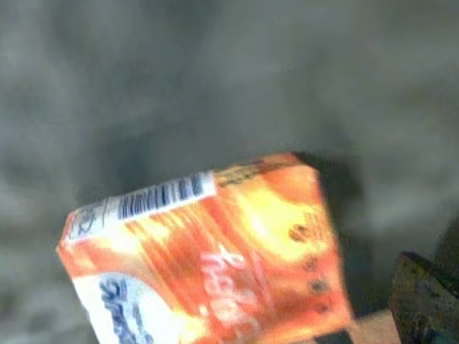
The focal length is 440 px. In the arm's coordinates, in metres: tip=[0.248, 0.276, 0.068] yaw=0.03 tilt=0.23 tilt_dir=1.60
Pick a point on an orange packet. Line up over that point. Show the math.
Orange packet: at (206, 266)
Where the gripper would land: (176, 245)
Gap right in the image ≈ 0.008 m
Gap up in the image ≈ -0.005 m
Image right, in the arm's axes = (cos(yaw), sin(yaw)) = (cos(0.03), sin(0.03)) = (1.000, 0.030)
Image up, in the arm's axes = (-sin(yaw), cos(yaw)) = (-0.030, 1.000)
Move = gap right × image right + gap up × image up = 0.008 × (1.000, 0.030) + (-0.005) × (-0.030, 1.000) = (0.008, -0.005) m
Target = tip + move = (0.248, 0.276) + (0.008, -0.005) = (0.256, 0.271) m
Length of the move = √(0.008² + (-0.005)²) = 0.009 m
Lined up to begin with (within 0.02 m)? 0.009 < 0.02, so yes
